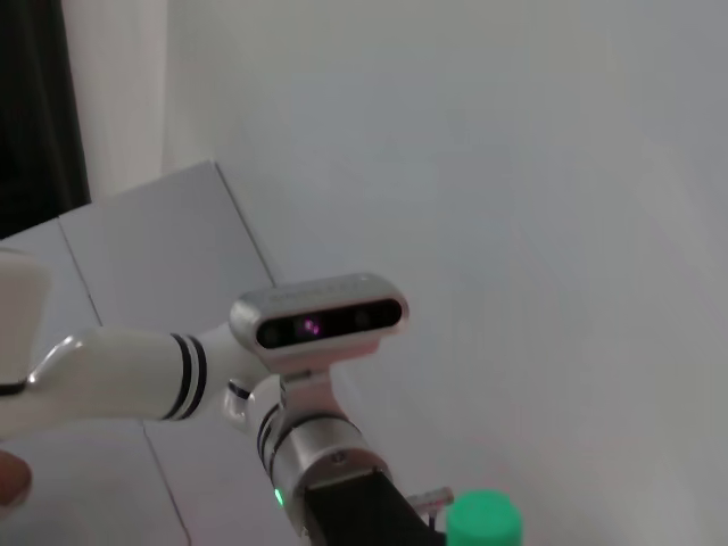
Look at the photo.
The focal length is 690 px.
Prompt: How far does the surface at column 557, row 342 sit from the surface at column 474, row 233? Roughly is fine. Tell me briefly.
Response: It's about 17 centimetres.

Prompt: Depth estimate for the surface at column 428, row 200, please. Roughly is fine. Tell me briefly.
Response: The depth is 93 centimetres.

Prompt: What's the distance from my viewpoint to the surface at column 474, row 233? Roughly is fine. Tell me briefly.
Response: I'd estimate 87 centimetres.

